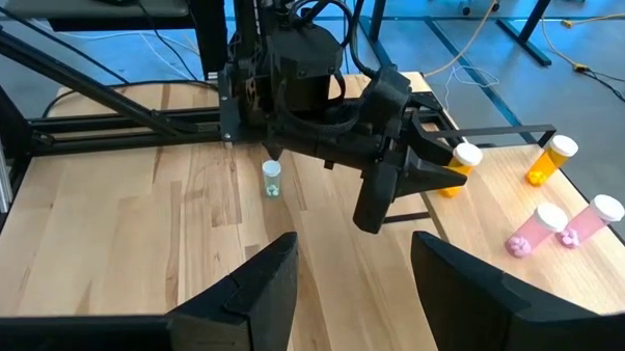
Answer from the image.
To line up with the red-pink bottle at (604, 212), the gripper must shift right.
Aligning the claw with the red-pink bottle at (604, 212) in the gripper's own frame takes 24.2 cm to the right and 7.3 cm down.
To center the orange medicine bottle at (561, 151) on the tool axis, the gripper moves 24.1 cm to the right and 3.5 cm down.
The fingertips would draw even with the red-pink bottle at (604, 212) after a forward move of 18.1 cm.
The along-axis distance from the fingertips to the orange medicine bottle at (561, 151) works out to 25.6 cm.
